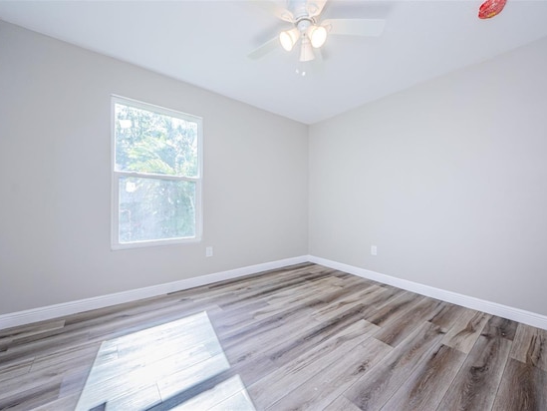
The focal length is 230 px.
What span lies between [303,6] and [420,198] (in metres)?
2.21

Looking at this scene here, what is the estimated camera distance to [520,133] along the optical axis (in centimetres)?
190

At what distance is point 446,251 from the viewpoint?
237 cm

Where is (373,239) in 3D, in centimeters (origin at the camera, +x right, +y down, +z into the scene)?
(137, 47, 308)

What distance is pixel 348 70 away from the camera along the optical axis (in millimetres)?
2417

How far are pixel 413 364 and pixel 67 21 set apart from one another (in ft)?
11.9

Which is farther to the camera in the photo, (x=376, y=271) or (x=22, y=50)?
(x=376, y=271)

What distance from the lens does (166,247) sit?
274 cm

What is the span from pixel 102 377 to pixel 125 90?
2479 millimetres

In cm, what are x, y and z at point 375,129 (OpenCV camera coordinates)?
(139, -103, 305)

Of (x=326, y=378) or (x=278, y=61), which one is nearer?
(x=326, y=378)

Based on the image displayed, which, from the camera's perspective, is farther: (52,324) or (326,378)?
(52,324)

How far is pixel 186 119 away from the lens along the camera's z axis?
2.90 m

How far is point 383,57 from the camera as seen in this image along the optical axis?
2.17 metres

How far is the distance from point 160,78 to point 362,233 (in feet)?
10.3

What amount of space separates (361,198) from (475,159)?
4.44 feet

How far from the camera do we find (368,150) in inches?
124

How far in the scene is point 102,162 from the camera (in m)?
2.38

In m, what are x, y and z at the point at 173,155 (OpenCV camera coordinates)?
(-1.15, -0.59, 2.81)

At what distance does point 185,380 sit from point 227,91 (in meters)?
2.95

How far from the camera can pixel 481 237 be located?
6.96 feet

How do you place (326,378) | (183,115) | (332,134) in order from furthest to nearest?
(332,134) → (183,115) → (326,378)

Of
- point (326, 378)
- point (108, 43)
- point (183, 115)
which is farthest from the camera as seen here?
point (183, 115)
